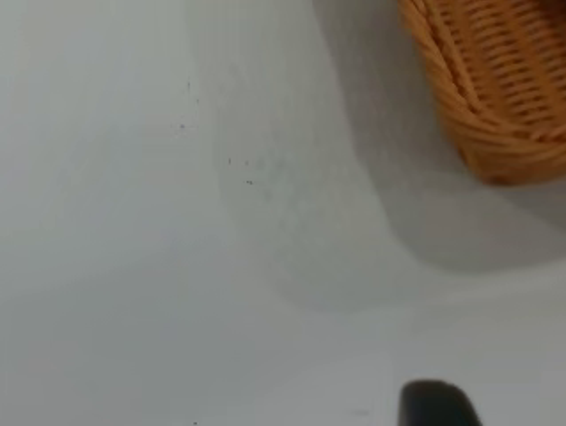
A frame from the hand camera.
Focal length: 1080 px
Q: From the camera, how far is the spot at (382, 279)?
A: ~46.1 centimetres
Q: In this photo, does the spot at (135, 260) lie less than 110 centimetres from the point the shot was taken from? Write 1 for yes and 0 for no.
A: 1
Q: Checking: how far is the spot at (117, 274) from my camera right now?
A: ~45.7 centimetres
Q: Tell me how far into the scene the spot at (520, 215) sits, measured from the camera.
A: ~48.0 centimetres
